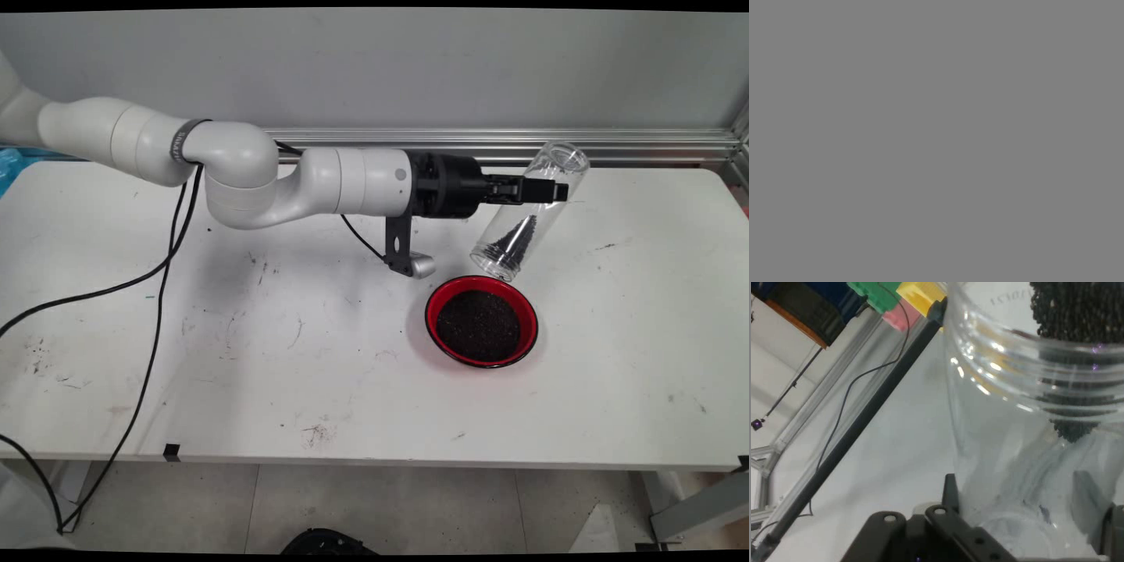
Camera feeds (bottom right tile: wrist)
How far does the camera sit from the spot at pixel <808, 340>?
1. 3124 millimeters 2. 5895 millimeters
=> 1
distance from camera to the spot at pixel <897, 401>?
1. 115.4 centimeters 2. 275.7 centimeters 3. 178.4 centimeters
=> 3
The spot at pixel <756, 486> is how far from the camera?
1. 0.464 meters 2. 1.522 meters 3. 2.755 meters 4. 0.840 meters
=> 3
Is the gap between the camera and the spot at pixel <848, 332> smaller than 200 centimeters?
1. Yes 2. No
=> 2
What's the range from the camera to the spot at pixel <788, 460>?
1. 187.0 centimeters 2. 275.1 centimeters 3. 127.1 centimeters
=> 2
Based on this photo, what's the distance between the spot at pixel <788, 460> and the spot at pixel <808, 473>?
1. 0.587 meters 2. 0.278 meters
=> 1
